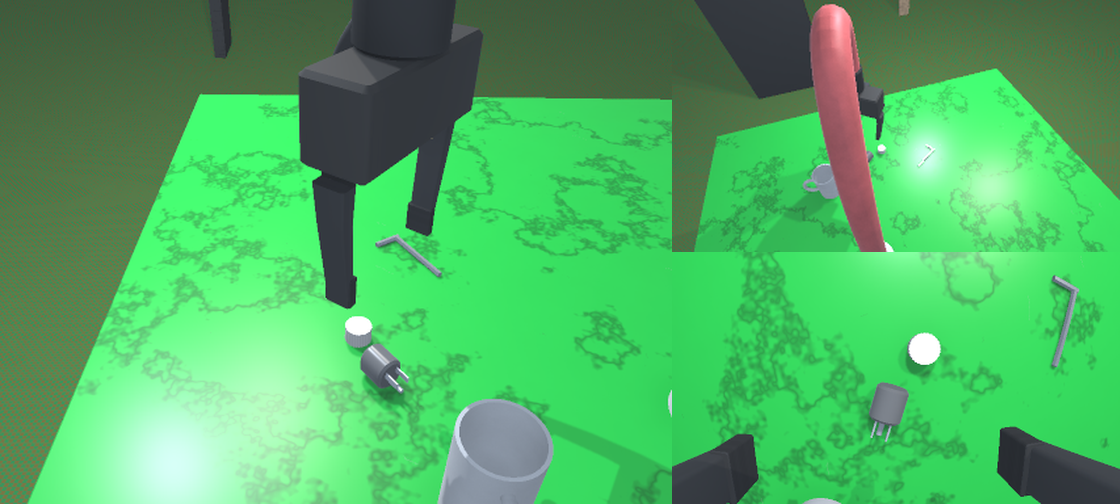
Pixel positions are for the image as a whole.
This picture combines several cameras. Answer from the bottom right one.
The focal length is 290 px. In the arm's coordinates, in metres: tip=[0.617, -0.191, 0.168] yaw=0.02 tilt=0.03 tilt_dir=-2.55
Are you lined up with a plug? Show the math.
Plug: pixel (887, 407)
Spot straight below the gripper: (879, 404)
Gap right in the picture ≈ 0.007 m
Gap up in the picture ≈ -0.002 m
Picture right, in the arm's axes = (cos(yaw), sin(yaw)) = (cos(0.02), sin(0.02)) = (1.000, 0.020)
Picture up, in the arm's axes = (-sin(yaw), cos(yaw)) = (-0.020, 1.000)
Move = gap right × picture right + gap up × picture up = 0.007 × (1.000, 0.020) + (-0.002) × (-0.020, 1.000) = (0.007, -0.002) m
Target = tip + move = (0.617, -0.191) + (0.007, -0.002) = (0.624, -0.193) m
Length of the move = √(0.007² + (-0.002)²) = 0.007 m
Lined up (within 0.02 m)? 0.007 < 0.02, so yes
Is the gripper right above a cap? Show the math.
Cap: pixel (923, 348)
Spot straight below the gripper: (879, 404)
Gap right in the picture ≈ 0.038 m
Gap up in the picture ≈ 0.044 m
Picture right, in the arm's axes = (cos(yaw), sin(yaw)) = (cos(0.02), sin(0.02)) = (1.000, 0.020)
Picture up, in the arm's axes = (-sin(yaw), cos(yaw)) = (-0.020, 1.000)
Move = gap right × picture right + gap up × picture up = 0.038 × (1.000, 0.020) + 0.044 × (-0.020, 1.000) = (0.037, 0.045) m
Target = tip + move = (0.617, -0.191) + (0.037, 0.045) = (0.654, -0.146) m
Length of the move = √(0.037² + 0.045²) = 0.058 m
Lined up (within 0.02 m)? 0.058 ≥ 0.02, so no
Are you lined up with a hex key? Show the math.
Hex key: pixel (1068, 319)
Spot straight below the gripper: (879, 404)
Gap right in the picture ≈ 0.193 m
Gap up in the picture ≈ 0.070 m
Picture right, in the arm's axes = (cos(yaw), sin(yaw)) = (cos(0.02), sin(0.02)) = (1.000, 0.020)
Picture up, in the arm's axes = (-sin(yaw), cos(yaw)) = (-0.020, 1.000)
Move = gap right × picture right + gap up × picture up = 0.193 × (1.000, 0.020) + 0.070 × (-0.020, 1.000) = (0.192, 0.074) m
Target = tip + move = (0.617, -0.191) + (0.192, 0.074) = (0.809, -0.117) m
Length of the move = √(0.192² + 0.074²) = 0.206 m
Lined up (within 0.02 m)? 0.206 ≥ 0.02, so no
